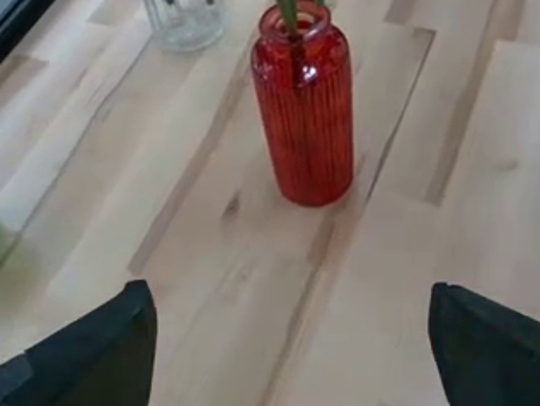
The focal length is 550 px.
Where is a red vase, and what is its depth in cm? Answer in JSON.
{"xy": [302, 75], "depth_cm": 27.5}
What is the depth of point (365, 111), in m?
0.399
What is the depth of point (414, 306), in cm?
31.8
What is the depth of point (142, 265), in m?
0.366
